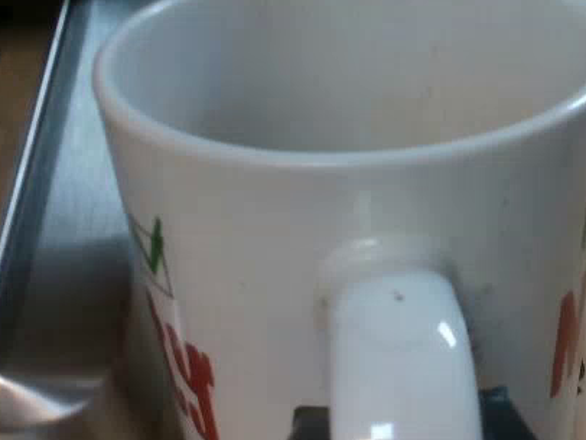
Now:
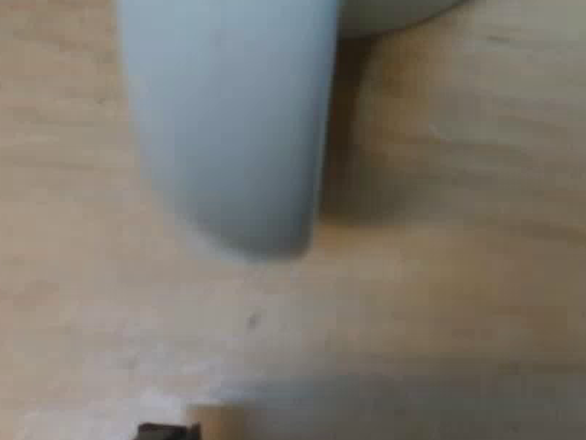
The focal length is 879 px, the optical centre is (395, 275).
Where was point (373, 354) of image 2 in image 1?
out of view
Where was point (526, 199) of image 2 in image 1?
out of view
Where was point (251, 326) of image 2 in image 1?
out of view
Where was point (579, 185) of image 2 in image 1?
out of view
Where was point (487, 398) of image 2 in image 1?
out of view
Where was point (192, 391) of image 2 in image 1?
out of view
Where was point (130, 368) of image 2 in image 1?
out of view
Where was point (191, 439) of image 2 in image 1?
on the gripper
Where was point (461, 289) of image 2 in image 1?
out of view
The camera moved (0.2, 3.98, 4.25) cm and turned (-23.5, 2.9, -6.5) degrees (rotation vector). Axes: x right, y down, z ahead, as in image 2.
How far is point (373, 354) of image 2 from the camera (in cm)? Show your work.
Same point in image 1: out of view, so can't triangulate
Depth by eye ~ 14.3 cm
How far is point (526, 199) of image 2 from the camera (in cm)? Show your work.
Same point in image 1: out of view, so can't triangulate
Depth by eye ~ 14.8 cm
